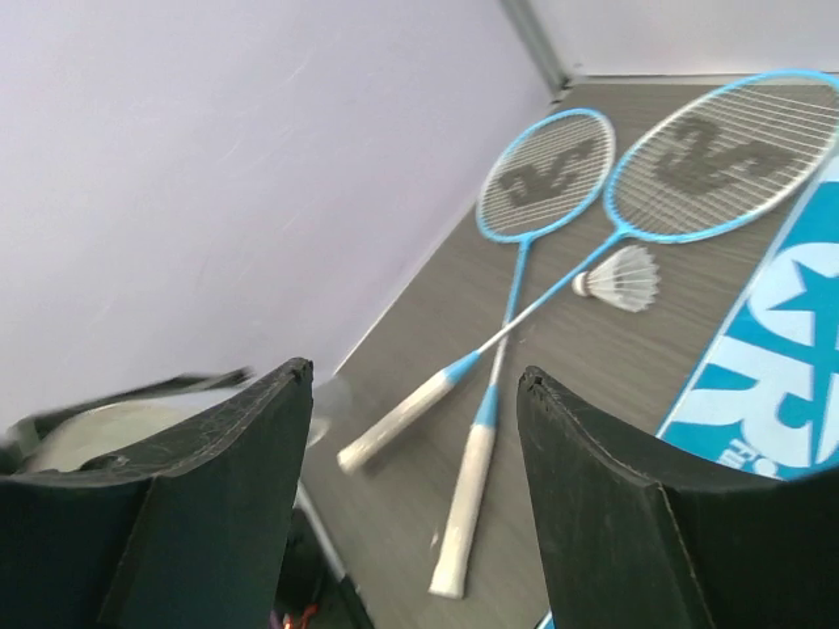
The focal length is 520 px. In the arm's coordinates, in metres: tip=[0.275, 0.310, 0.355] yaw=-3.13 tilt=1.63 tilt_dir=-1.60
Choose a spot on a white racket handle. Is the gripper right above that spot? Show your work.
White racket handle: pixel (450, 573)
Spot straight below the gripper: (709, 619)
Offset right in the image ≈ -0.193 m
Offset up in the image ≈ 0.059 m
Image right, in the arm's axes = (cos(yaw), sin(yaw)) = (cos(-3.13), sin(-3.13)) = (-1.000, -0.012)
Image up, in the arm's axes = (-sin(yaw), cos(yaw)) = (0.012, -1.000)
Move = offset right · image right + offset up · image up = -0.193 · (-1.000, -0.012) + 0.059 · (0.012, -1.000) = (0.194, -0.057) m
Goal = tip + move = (0.275, 0.310) + (0.194, -0.057) = (0.469, 0.253) m
Distance to move = √(0.194² + (-0.057)²) = 0.202 m
Lined up (within 0.02 m)? 0.202 ≥ 0.02, so no
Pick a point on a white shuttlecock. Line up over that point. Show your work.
White shuttlecock: pixel (624, 282)
Spot straight below the gripper: (709, 619)
Offset right in the image ≈ 0.032 m, after correcting for the viewing angle (in raw pixels, the point is left of the landing spot)
Offset up in the image ≈ 0.285 m
Image right, in the arm's axes = (cos(yaw), sin(yaw)) = (cos(-3.13), sin(-3.13)) = (-1.000, -0.012)
Image up, in the arm's axes = (-sin(yaw), cos(yaw)) = (0.012, -1.000)
Move = offset right · image right + offset up · image up = 0.032 · (-1.000, -0.012) + 0.285 · (0.012, -1.000) = (-0.029, -0.285) m
Goal = tip + move = (0.275, 0.310) + (-0.029, -0.285) = (0.246, 0.025) m
Distance to move = √((-0.029)² + (-0.285)²) = 0.286 m
Lined up already (within 0.02 m)? 0.286 ≥ 0.02, so no
